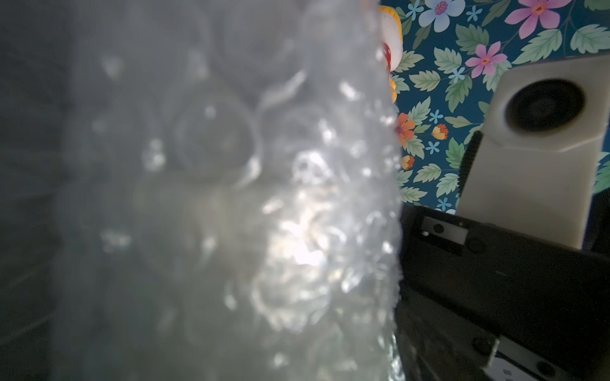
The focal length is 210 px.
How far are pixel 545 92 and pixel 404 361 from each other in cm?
10.8

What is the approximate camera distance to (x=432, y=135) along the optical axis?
0.524 meters

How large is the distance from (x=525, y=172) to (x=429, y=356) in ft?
0.284

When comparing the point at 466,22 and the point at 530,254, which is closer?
the point at 530,254

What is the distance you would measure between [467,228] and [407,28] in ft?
1.827

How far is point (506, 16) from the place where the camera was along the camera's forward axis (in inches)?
16.37

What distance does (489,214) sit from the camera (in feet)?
0.363

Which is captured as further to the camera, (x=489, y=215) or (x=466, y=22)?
(x=466, y=22)

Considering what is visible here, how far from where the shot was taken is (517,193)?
9.9 cm

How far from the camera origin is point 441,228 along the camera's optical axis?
123 mm

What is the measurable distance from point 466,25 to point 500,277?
56.7 cm

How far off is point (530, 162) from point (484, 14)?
54.1 cm

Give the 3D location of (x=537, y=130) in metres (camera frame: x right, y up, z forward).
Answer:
(0.098, 0.023, 0.087)

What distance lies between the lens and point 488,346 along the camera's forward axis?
0.307ft

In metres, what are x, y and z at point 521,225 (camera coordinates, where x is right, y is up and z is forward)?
(0.107, -0.015, 0.101)

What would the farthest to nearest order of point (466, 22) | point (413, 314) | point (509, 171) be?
point (466, 22) > point (509, 171) > point (413, 314)

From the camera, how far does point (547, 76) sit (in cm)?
8.0

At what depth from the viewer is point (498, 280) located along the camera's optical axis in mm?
97

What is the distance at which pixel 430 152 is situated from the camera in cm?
53.4

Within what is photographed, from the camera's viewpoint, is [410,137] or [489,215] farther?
[410,137]

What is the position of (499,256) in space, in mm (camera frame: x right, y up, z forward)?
(93, -28, 98)

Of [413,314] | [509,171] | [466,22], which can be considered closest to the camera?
[413,314]
